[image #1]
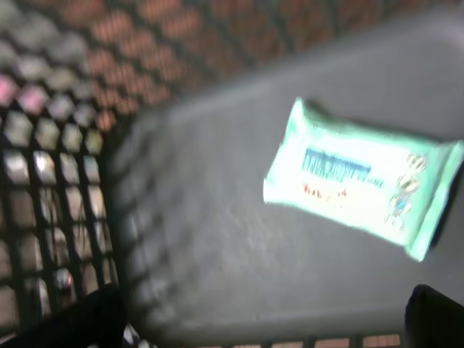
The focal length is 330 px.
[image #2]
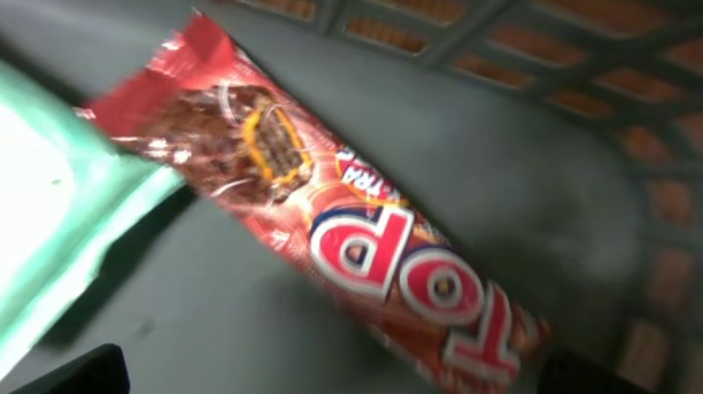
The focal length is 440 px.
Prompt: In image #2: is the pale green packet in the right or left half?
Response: left

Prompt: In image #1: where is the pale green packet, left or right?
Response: right

